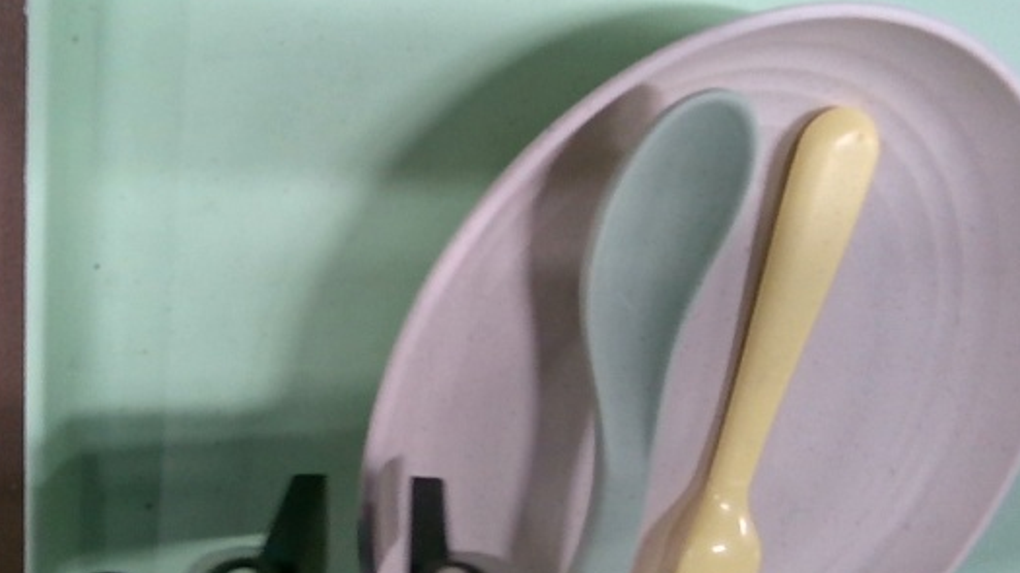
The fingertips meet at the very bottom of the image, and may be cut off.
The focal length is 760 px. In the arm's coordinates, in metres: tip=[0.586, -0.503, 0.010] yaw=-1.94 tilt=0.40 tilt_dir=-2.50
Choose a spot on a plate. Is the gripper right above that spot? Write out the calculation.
Plate: at (898, 441)
Spot straight below the gripper: (366, 551)
Offset right in the image ≈ 0.168 m
Offset up in the image ≈ -0.012 m (measured in the arm's xy plane; from this camera angle, the point appears above the landing spot)
Image right, in the arm's axes = (cos(yaw), sin(yaw)) = (cos(-1.94), sin(-1.94)) = (-0.361, -0.933)
Image up, in the arm's axes = (-sin(yaw), cos(yaw)) = (0.933, -0.361)
Move = offset right × image right + offset up × image up = 0.168 × (-0.361, -0.933) + (-0.012) × (0.933, -0.361) = (-0.072, -0.152) m
Goal = tip + move = (0.586, -0.503) + (-0.072, -0.152) = (0.514, -0.655) m
Length of the move = √((-0.072)² + (-0.152)²) = 0.168 m
Lined up (within 0.02 m)? 0.168 ≥ 0.02, so no
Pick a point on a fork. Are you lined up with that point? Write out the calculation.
Fork: at (838, 146)
Spot straight below the gripper: (366, 551)
Offset right in the image ≈ 0.118 m
Offset up in the image ≈ 0.081 m
Image right, in the arm's axes = (cos(yaw), sin(yaw)) = (cos(-1.94), sin(-1.94)) = (-0.361, -0.933)
Image up, in the arm's axes = (-sin(yaw), cos(yaw)) = (0.933, -0.361)
Move = offset right × image right + offset up × image up = 0.118 × (-0.361, -0.933) + 0.081 × (0.933, -0.361) = (0.033, -0.139) m
Goal = tip + move = (0.586, -0.503) + (0.033, -0.139) = (0.619, -0.642) m
Length of the move = √(0.033² + (-0.139)²) = 0.143 m
Lined up (within 0.02 m)? 0.143 ≥ 0.02, so no
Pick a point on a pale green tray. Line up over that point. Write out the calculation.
Pale green tray: at (311, 6)
Spot straight below the gripper: (366, 551)
Offset right in the image ≈ -0.005 m
Offset up in the image ≈ 0.113 m
Image right, in the arm's axes = (cos(yaw), sin(yaw)) = (cos(-1.94), sin(-1.94)) = (-0.361, -0.933)
Image up, in the arm's axes = (-sin(yaw), cos(yaw)) = (0.933, -0.361)
Move = offset right × image right + offset up × image up = -0.005 × (-0.361, -0.933) + 0.113 × (0.933, -0.361) = (0.107, -0.036) m
Goal = tip + move = (0.586, -0.503) + (0.107, -0.036) = (0.693, -0.539) m
Length of the move = √(0.107² + (-0.036)²) = 0.113 m
Already lined up (within 0.02 m)? 0.113 ≥ 0.02, so no
